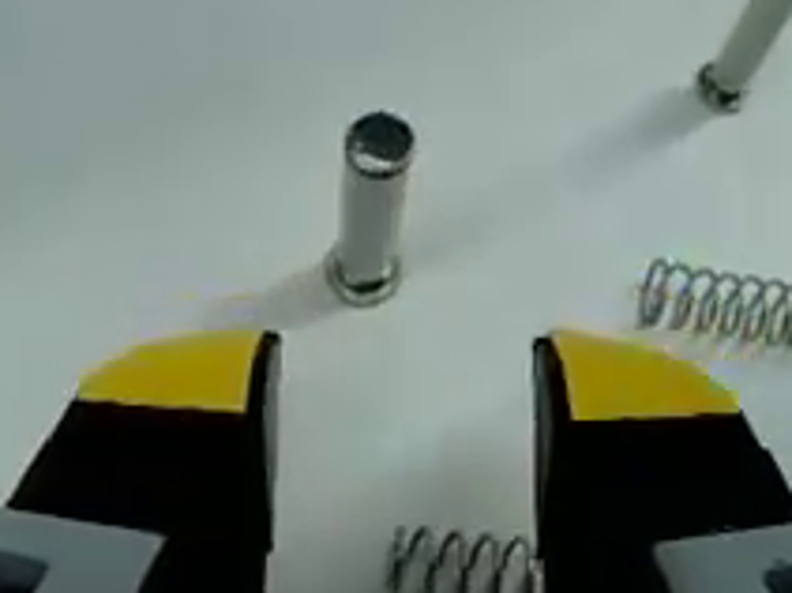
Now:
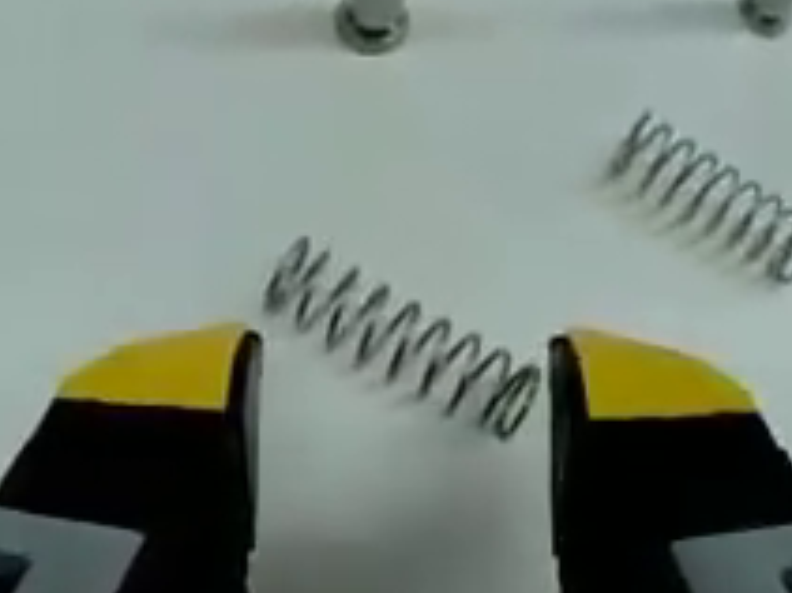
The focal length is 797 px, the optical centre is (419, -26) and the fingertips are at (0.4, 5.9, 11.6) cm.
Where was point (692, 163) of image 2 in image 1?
[712, 287]
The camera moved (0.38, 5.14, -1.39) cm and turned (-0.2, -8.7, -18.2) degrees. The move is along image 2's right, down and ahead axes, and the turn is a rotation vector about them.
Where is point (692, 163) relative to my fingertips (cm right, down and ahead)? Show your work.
In image 1: (712, 287)
Lens distortion: too large to triangulate
Estimated depth ≈ 17.2 cm
Right of the camera ≈ 6.3 cm
Down from the camera ≈ 4.3 cm
Offset = (right, down, depth) - fingertips = (6.3, 4.3, 17.2) - (0.4, 5.9, 11.6) = (5.9, -1.6, 5.6) cm
Between the fingers? no
